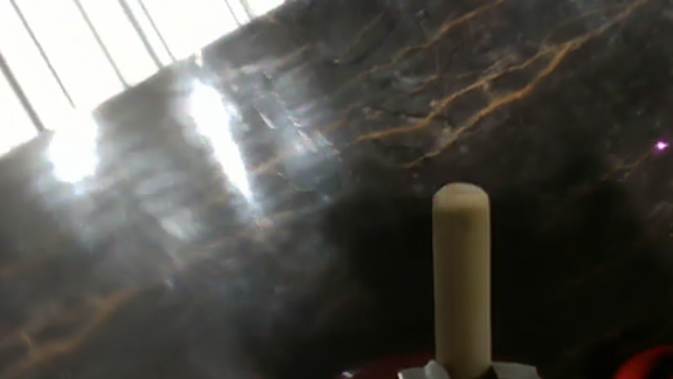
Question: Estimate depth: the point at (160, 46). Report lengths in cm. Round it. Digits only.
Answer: 37

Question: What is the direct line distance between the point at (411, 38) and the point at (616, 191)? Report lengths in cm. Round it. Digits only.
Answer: 13

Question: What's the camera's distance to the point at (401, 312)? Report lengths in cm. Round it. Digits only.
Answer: 38

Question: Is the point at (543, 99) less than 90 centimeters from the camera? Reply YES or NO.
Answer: YES

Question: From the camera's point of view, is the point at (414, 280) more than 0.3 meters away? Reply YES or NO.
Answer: YES

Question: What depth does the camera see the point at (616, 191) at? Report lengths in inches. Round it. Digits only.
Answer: 15

